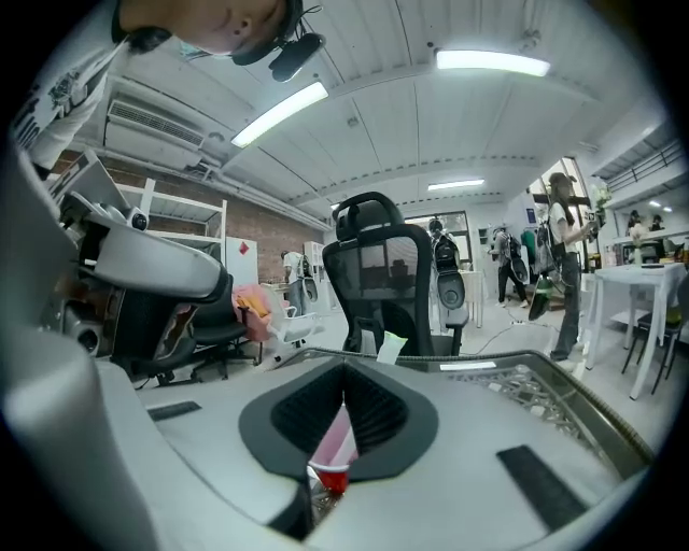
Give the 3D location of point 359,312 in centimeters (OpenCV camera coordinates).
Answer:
(6.8, 16.0, 68.6)

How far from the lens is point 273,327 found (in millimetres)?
1361

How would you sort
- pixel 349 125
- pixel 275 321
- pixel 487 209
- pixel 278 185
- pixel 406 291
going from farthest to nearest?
pixel 487 209
pixel 278 185
pixel 349 125
pixel 275 321
pixel 406 291

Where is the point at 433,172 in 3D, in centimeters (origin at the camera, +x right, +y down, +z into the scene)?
(172.7, -198.0, 257.0)

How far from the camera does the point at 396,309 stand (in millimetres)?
550

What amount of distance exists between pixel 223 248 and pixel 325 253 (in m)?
1.842

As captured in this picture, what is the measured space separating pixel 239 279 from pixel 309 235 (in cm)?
294.8

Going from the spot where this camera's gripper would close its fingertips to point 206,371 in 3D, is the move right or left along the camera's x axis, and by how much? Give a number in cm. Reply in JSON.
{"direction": "left", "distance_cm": 135.4}

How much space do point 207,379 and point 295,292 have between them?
182.9 centimetres

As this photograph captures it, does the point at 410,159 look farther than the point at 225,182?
Yes

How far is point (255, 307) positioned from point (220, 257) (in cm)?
81.5

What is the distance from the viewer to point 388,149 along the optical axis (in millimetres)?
2190

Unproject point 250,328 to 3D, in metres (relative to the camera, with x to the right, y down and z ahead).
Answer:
(-0.988, 0.565, 1.540)

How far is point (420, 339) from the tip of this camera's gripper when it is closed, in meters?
0.480

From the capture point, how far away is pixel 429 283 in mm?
455

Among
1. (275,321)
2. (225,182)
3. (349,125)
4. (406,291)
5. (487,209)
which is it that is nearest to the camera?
(406,291)

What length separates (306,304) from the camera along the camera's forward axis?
2741 millimetres

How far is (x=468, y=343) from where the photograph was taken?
1.515m

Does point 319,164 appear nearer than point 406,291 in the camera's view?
No

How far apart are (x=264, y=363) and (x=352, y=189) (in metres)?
3.459

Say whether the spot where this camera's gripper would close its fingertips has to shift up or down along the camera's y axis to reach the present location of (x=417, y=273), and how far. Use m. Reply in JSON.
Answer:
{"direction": "up", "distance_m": 0.058}

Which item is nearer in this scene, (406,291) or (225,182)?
(406,291)

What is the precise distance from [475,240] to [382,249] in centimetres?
464.2

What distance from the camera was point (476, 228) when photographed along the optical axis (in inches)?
139.90

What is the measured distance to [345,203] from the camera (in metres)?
0.564

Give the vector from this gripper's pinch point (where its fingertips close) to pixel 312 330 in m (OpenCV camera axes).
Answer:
(-0.257, 0.424, 1.237)

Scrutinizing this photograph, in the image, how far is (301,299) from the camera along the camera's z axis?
2740mm
